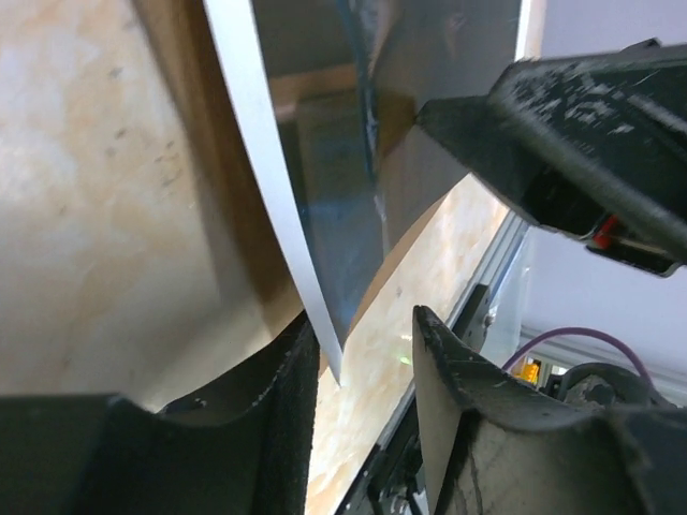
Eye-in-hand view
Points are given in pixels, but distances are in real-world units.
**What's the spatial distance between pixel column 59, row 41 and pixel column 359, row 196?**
roughly 113 mm

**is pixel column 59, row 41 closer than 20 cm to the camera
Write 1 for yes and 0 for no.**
1

